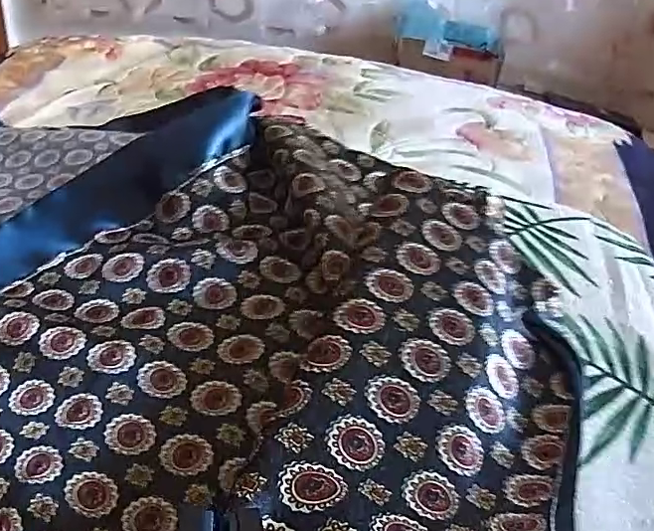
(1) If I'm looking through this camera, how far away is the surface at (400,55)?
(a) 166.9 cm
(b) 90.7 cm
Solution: a
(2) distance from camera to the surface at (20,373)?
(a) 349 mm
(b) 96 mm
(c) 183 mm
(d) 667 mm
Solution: c
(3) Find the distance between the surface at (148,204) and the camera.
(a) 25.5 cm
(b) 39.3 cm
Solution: a
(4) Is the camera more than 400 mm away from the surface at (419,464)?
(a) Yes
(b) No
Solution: b
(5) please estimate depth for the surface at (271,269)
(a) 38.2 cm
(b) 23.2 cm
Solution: b
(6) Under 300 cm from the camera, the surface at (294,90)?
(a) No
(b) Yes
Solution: b
